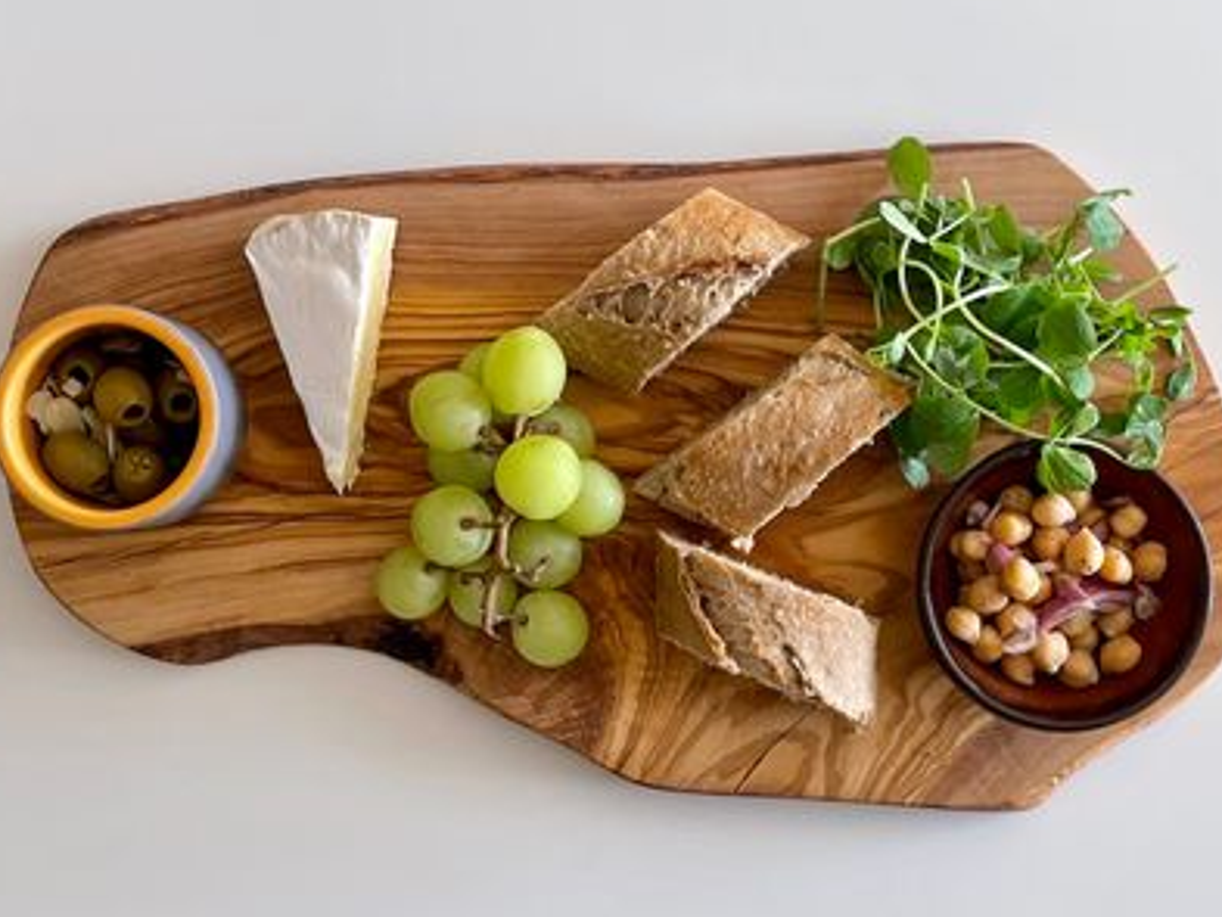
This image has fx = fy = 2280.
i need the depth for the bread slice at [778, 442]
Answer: It's 657 mm away.
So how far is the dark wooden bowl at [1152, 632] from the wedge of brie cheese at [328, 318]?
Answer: About 260 mm apart.
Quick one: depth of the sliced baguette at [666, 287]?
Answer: About 658 mm.
